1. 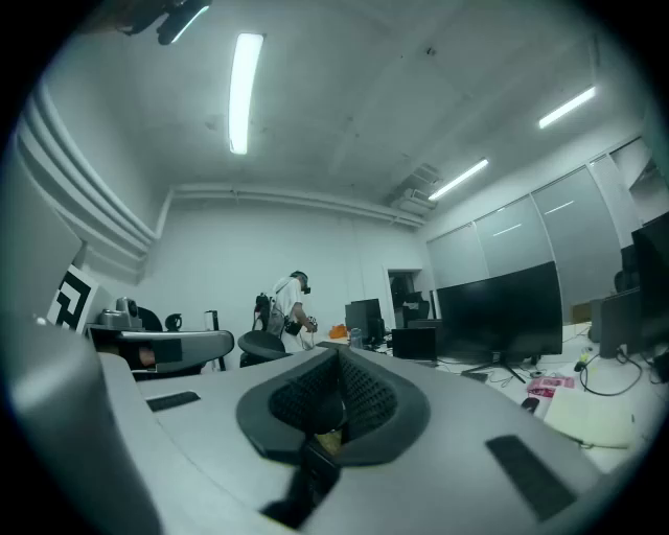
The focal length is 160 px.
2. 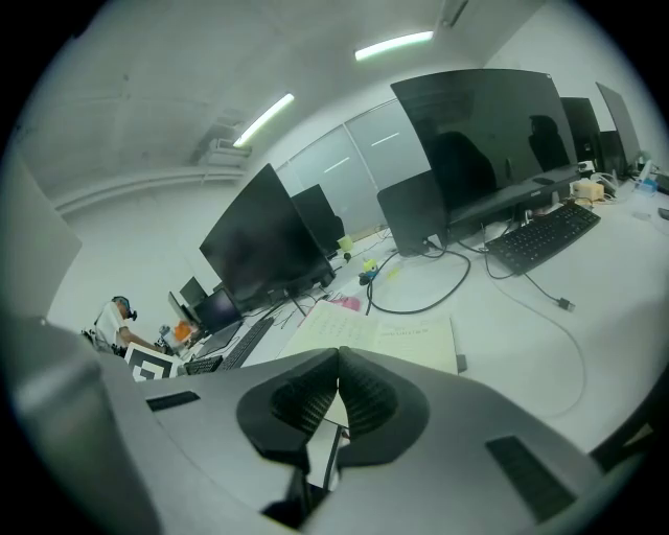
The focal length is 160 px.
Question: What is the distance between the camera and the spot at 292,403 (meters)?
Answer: 0.06

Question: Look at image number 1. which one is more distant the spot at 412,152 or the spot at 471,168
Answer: spot at 412,152

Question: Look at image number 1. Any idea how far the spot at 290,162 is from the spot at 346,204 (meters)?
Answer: 1.26

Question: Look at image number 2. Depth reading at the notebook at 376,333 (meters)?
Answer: 0.31

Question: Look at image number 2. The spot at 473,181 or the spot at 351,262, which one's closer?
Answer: spot at 473,181

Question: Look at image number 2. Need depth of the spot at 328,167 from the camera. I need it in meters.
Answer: 2.83

